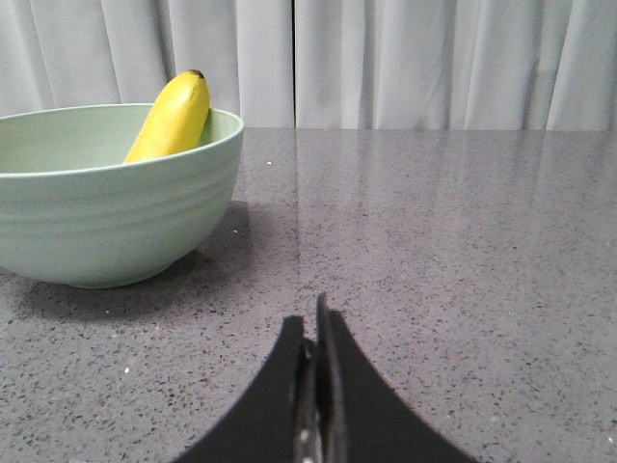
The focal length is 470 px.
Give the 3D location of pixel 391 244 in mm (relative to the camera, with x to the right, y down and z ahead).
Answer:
(67, 19, 369)

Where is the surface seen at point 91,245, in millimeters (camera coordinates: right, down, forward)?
(-115, 14, 256)

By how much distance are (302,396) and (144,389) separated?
0.574ft

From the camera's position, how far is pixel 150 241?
271 mm

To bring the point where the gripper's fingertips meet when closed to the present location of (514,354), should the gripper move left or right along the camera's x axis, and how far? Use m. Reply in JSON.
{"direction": "right", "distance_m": 0.106}

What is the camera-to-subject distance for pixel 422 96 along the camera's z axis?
0.72 meters

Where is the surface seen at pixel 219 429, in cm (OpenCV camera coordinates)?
(-1.2, 3.0, 6.9)

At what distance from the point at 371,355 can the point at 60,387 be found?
0.508ft

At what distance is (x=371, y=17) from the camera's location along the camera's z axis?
26.85 inches

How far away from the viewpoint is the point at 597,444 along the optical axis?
0.648ft

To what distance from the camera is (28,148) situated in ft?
1.21

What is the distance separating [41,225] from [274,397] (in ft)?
0.70

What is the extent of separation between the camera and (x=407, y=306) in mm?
292

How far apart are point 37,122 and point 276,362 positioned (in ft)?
1.20

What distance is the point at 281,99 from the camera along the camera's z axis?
740 mm

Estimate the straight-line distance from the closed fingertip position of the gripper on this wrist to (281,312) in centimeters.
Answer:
17.3

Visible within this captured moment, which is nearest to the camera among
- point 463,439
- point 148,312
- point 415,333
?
point 463,439

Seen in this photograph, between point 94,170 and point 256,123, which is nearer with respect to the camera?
point 94,170

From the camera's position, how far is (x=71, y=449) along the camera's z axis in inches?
7.86

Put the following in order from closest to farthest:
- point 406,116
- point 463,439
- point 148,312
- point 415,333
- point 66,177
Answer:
point 463,439 < point 66,177 < point 415,333 < point 148,312 < point 406,116

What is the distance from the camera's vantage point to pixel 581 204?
0.44 meters

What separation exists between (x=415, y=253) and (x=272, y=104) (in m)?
0.46

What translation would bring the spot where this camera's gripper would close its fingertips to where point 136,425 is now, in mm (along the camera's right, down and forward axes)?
(-77, 58, 94)

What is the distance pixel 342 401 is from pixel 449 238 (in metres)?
0.32

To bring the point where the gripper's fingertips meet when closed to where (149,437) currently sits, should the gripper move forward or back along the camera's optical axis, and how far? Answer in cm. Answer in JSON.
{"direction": "forward", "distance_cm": 8.8}

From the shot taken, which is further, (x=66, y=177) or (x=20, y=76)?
(x=20, y=76)

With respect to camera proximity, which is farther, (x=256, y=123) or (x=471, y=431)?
(x=256, y=123)
